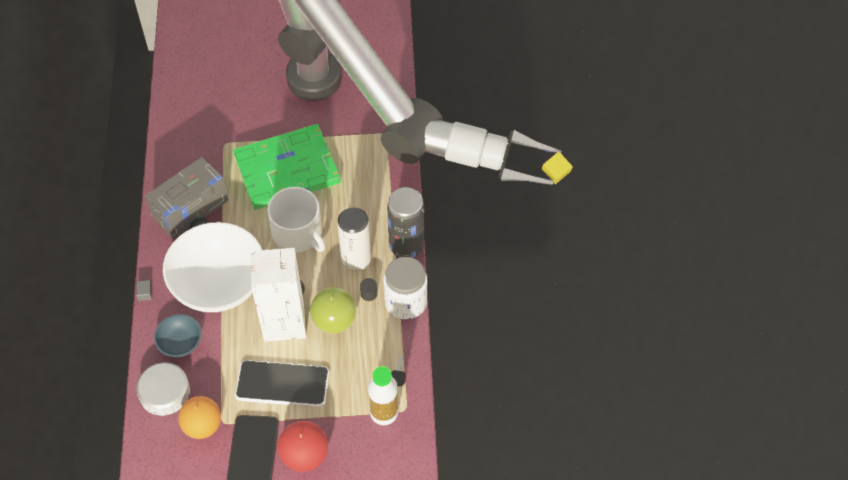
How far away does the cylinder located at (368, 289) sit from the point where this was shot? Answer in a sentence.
From where the picture was taken, the cylinder located at (368, 289) is about 7.3ft away.

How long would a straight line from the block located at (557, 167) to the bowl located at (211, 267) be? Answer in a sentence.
Taking depth into account, the block located at (557, 167) and the bowl located at (211, 267) are 2.1ft apart.

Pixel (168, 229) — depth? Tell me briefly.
The camera depth at pixel (168, 229) is 7.5ft.

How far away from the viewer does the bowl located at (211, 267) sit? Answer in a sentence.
The bowl located at (211, 267) has a depth from the camera of 7.4ft.

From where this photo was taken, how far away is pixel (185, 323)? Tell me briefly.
The picture puts pixel (185, 323) at a depth of 7.2ft.

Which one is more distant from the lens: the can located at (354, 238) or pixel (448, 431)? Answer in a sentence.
Comparing the can located at (354, 238) with pixel (448, 431), the object at greater depth is pixel (448, 431).

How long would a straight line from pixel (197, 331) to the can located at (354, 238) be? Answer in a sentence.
Between pixel (197, 331) and the can located at (354, 238), the distance is 1.0ft.

